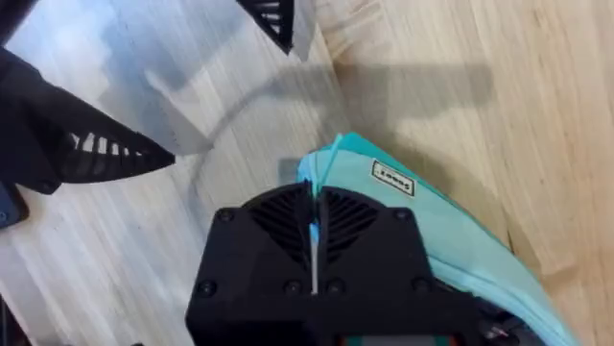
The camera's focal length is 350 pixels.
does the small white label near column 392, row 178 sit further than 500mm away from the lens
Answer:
No
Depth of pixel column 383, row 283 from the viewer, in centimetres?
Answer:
Approximately 11.7cm
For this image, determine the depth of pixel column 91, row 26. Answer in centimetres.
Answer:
Approximately 26.8cm
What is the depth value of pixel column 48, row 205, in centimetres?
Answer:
Approximately 30.8cm
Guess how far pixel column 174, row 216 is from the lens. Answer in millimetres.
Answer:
Approximately 303mm
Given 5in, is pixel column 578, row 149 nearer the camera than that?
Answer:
No
